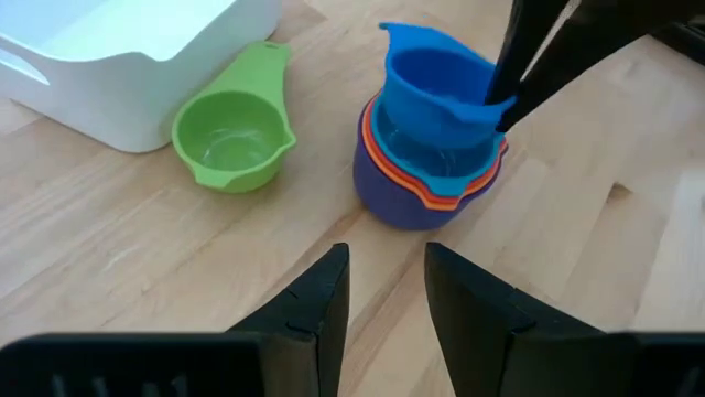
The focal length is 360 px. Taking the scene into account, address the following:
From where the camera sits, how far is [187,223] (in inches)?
8.36

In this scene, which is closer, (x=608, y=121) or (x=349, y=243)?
(x=349, y=243)

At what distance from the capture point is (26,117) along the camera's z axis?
0.748 feet

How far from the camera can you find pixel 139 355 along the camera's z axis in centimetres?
3.5

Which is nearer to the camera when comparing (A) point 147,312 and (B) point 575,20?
(B) point 575,20

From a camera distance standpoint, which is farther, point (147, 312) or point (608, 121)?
point (608, 121)

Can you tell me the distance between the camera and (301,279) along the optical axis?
0.263ft

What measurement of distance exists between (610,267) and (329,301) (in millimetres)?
259

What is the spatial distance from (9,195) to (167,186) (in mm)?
83

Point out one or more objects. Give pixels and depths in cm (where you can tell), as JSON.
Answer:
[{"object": "dark blue plastic cup", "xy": [410, 206], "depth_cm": 19.3}, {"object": "bright blue plastic cup", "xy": [435, 93]}]

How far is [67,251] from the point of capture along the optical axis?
19.3cm

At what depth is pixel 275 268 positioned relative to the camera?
208mm

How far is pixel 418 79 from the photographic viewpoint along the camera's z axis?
18.6 centimetres

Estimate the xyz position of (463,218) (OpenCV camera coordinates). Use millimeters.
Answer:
(74, 12, 247)

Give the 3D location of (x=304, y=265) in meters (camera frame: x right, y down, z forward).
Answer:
(-0.030, 0.037, 0.212)

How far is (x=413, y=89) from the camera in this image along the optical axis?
145 mm

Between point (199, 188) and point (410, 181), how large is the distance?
134 millimetres

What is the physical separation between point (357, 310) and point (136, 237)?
0.438ft
